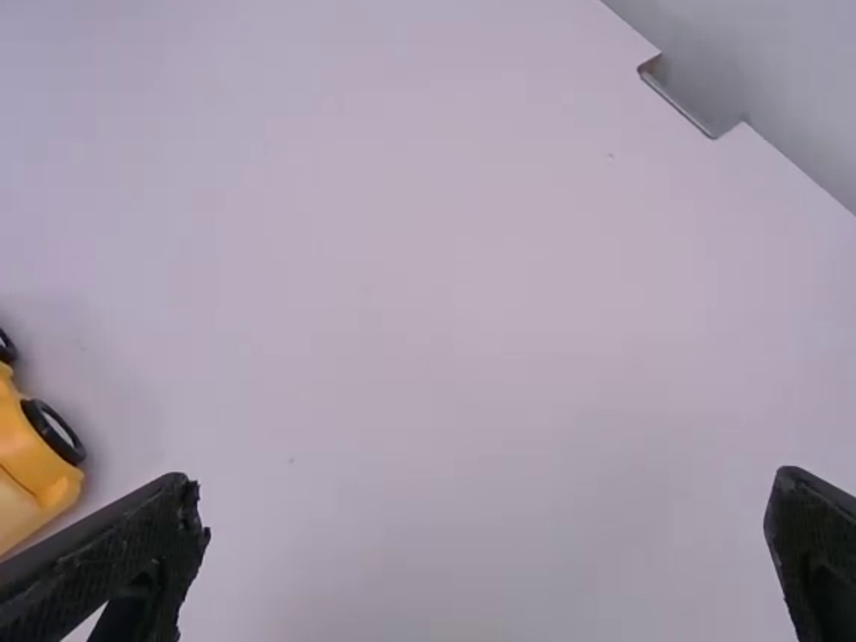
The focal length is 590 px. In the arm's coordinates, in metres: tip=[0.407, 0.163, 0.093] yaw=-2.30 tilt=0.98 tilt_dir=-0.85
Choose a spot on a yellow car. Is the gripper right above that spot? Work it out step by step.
Yellow car: pixel (41, 451)
Going straight down, the gripper lands at: (423, 568)
Error right in the image ~ -0.126 m
Error up in the image ~ 0.031 m
Image right, in the arm's axes = (cos(yaw), sin(yaw)) = (cos(-2.30), sin(-2.30)) = (-0.666, -0.746)
Image up, in the arm's axes = (-sin(yaw), cos(yaw)) = (0.746, -0.666)
Move = error right * image right + error up * image up = -0.126 * (-0.666, -0.746) + 0.031 * (0.746, -0.666) = (0.107, 0.073) m
Goal = tip + move = (0.407, 0.163) + (0.107, 0.073) = (0.514, 0.236) m
Distance to move = sqrt(0.107**2 + 0.073**2) = 0.130 m
Lined up (within 0.02 m)? 0.130 >= 0.02, so no
